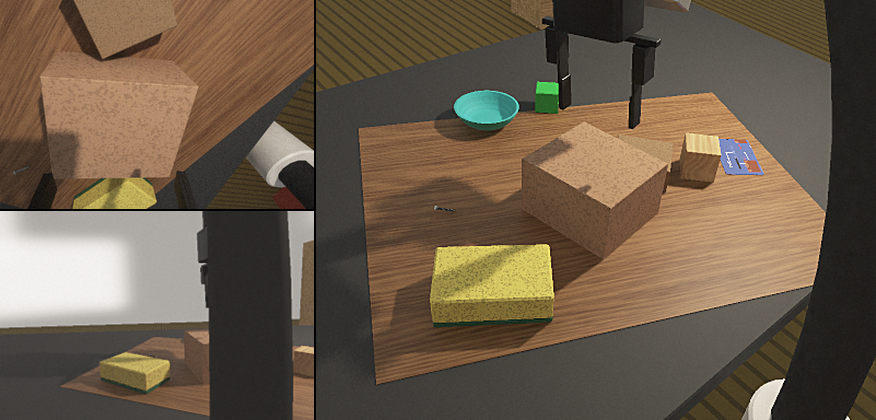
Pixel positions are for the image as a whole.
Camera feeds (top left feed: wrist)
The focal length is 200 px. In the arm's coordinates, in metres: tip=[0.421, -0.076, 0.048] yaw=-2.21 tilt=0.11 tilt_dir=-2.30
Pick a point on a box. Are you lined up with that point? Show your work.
Box: pixel (114, 115)
Going straight down, the gripper lands at: (112, 132)
Gap right in the picture ≈ 0.003 m
Gap up in the picture ≈ 0.018 m
Picture right, in the arm's axes = (cos(yaw), sin(yaw)) = (cos(-2.21), sin(-2.21)) = (-0.597, -0.803)
Picture up, in the arm's axes = (-sin(yaw), cos(yaw)) = (0.803, -0.597)
Move = gap right × picture right + gap up × picture up = 0.003 × (-0.597, -0.803) + 0.018 × (0.803, -0.597) = (0.013, -0.013) m
Goal = tip + move = (0.421, -0.076) + (0.013, -0.013) = (0.434, -0.089) m
Distance to move = √(0.013² + (-0.013)²) = 0.018 m
Lined up (within 0.02 m)? 0.018 < 0.02, so yes
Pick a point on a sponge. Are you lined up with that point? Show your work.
Sponge: pixel (112, 202)
Going straight down, the gripper lands at: (112, 132)
Gap right in the picture ≈ -0.006 m
Gap up in the picture ≈ -0.158 m
Picture right, in the arm's axes = (cos(yaw), sin(yaw)) = (cos(-2.21), sin(-2.21)) = (-0.597, -0.803)
Picture up, in the arm's axes = (-sin(yaw), cos(yaw)) = (0.803, -0.597)
Move = gap right × picture right + gap up × picture up = -0.006 × (-0.597, -0.803) + (-0.158) × (0.803, -0.597) = (-0.123, 0.099) m
Goal = tip + move = (0.421, -0.076) + (-0.123, 0.099) = (0.298, 0.023) m
Distance to move = √((-0.123)² + 0.099²) = 0.158 m
Lined up (within 0.02 m)? 0.158 ≥ 0.02, so no
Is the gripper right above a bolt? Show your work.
Bolt: pixel (20, 170)
Going straight down, the gripper lands at: (112, 132)
Gap right in the picture ≈ -0.135 m
Gap up in the picture ≈ -0.109 m
Picture right, in the arm's axes = (cos(yaw), sin(yaw)) = (cos(-2.21), sin(-2.21)) = (-0.597, -0.803)
Picture up, in the arm's axes = (-sin(yaw), cos(yaw)) = (0.803, -0.597)
Move = gap right × picture right + gap up × picture up = -0.135 × (-0.597, -0.803) + (-0.109) × (0.803, -0.597) = (-0.007, 0.173) m
Goal = tip + move = (0.421, -0.076) + (-0.007, 0.173) = (0.414, 0.097) m
Distance to move = √((-0.007)² + 0.173²) = 0.173 m
Lined up (within 0.02 m)? 0.173 ≥ 0.02, so no
